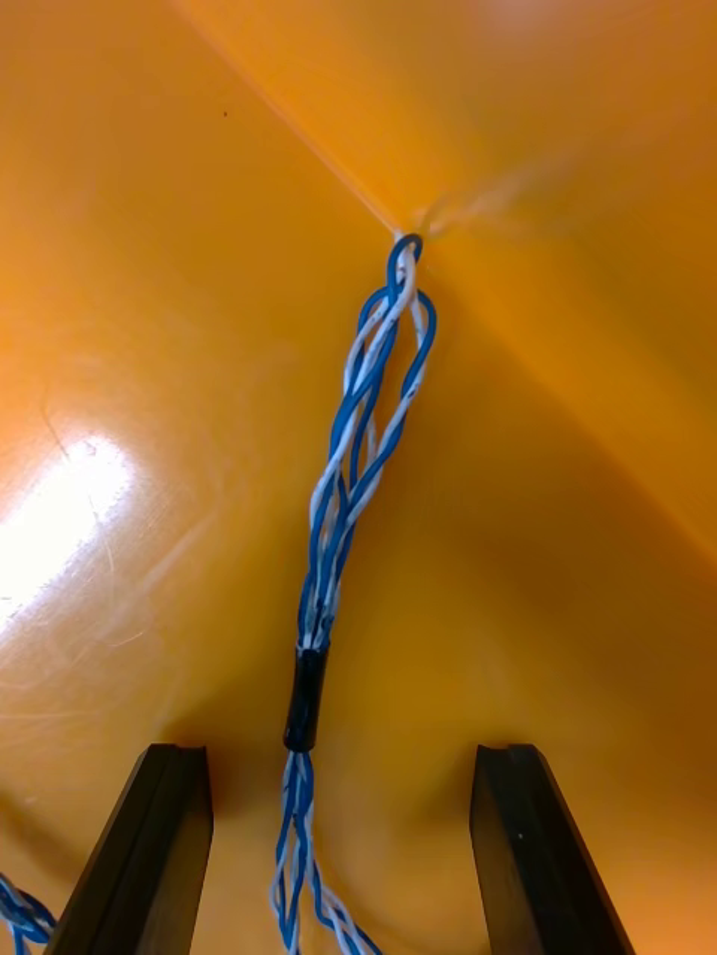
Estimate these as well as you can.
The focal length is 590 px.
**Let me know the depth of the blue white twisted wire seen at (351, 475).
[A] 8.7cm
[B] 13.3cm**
A

